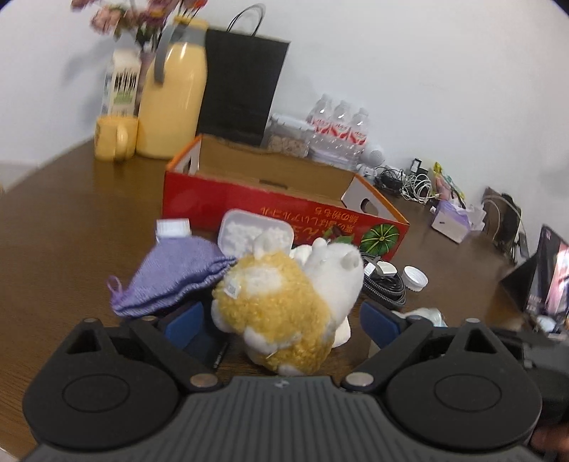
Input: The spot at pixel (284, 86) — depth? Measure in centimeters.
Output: approx. 69.1 centimeters
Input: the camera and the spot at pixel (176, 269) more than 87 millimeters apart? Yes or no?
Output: yes
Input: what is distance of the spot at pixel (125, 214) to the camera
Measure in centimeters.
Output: approx. 30.0 centimeters
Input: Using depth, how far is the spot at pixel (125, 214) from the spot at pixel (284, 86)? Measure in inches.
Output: approx. 23.8 inches
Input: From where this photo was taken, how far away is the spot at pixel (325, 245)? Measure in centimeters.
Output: approx. 21.3 centimeters
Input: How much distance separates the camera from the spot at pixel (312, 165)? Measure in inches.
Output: approx. 20.4 inches
